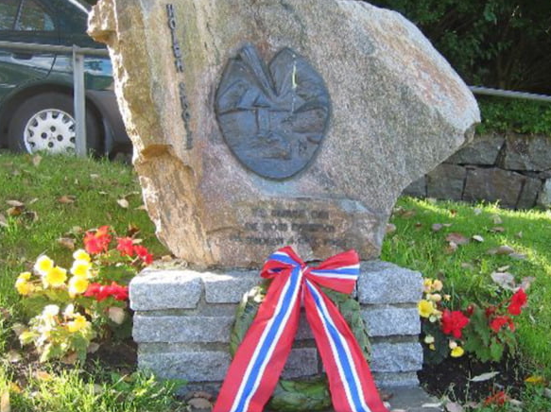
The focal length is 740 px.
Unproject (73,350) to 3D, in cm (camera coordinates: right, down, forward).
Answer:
(-84, 60, 310)

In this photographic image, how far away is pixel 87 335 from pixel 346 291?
1.09 metres

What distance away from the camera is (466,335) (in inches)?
138

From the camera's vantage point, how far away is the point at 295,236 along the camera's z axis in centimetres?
334

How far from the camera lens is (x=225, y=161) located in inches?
130

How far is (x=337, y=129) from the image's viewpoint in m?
3.43

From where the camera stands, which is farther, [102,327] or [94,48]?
[94,48]

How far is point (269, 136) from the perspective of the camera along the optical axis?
3365 mm

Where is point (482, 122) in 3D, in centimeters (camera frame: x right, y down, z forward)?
(226, -91, 803)

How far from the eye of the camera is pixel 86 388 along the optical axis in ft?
9.23

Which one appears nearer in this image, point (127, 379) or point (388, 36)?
point (127, 379)

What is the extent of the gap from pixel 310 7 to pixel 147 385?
184cm

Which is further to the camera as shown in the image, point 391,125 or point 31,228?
point 31,228

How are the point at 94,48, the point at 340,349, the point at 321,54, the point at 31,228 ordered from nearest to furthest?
the point at 340,349
the point at 321,54
the point at 31,228
the point at 94,48

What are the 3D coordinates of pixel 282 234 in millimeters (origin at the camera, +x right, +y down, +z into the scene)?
(30, 129, 3318)

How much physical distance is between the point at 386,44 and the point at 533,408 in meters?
1.78

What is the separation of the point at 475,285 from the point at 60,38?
3.95 meters

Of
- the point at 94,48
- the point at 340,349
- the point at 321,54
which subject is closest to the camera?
the point at 340,349

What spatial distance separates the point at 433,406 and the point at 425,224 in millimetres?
2177

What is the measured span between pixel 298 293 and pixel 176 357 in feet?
1.92

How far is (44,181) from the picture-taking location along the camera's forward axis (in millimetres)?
4838

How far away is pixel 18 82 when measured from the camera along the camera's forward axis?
5.92 meters

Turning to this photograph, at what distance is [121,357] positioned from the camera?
3.29m
